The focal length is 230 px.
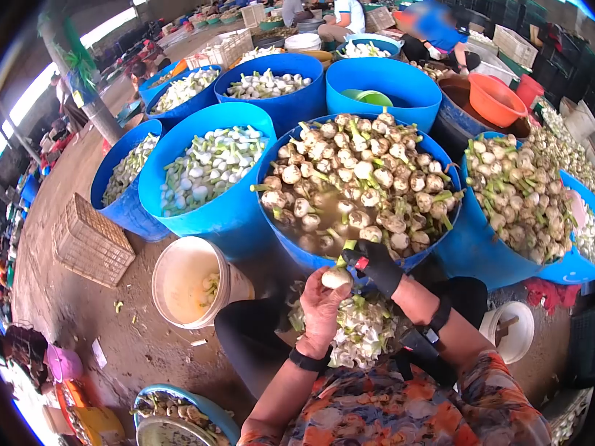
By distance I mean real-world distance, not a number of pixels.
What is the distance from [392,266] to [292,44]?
1.821 meters

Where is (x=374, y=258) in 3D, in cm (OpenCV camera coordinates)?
(12.1, 5.5, 34.2)

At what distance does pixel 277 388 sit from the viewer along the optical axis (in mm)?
293

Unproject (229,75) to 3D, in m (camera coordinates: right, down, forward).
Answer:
(-0.408, -0.845, 1.064)

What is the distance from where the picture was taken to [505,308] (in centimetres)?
50.6

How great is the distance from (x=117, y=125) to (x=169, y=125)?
78.8 centimetres

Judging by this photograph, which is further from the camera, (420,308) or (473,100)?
(473,100)

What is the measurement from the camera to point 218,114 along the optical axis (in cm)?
89.9

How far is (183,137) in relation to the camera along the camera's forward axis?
2.930 feet

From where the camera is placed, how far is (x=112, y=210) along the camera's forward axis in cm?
71.8

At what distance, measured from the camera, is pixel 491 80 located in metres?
0.665

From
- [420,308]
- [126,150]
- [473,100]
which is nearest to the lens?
[420,308]

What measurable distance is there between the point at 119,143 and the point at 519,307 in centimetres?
209.1

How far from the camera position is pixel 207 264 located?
2.871 feet

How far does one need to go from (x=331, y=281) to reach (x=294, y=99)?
2.471ft

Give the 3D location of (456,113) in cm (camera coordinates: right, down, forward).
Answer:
(66.6, -47.4, 71.1)

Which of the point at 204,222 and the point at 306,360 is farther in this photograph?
the point at 204,222

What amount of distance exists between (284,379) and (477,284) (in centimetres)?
46.4

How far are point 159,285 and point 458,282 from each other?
0.899 m

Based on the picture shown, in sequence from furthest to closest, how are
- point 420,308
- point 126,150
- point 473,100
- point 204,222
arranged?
1. point 126,150
2. point 473,100
3. point 204,222
4. point 420,308

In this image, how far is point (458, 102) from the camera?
818mm

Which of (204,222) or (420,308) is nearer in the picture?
(420,308)

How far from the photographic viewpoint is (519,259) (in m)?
0.398
